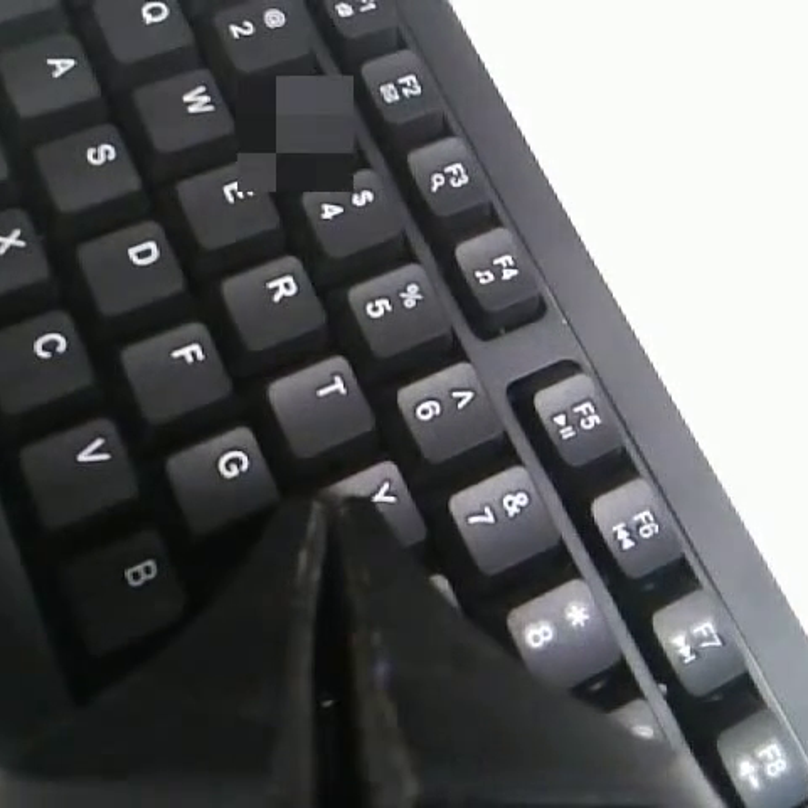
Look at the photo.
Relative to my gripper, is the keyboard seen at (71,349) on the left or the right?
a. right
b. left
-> b.
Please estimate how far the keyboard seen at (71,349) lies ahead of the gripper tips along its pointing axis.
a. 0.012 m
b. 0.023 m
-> b.
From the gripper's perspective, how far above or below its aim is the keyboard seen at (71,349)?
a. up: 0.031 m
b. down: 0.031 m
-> a.
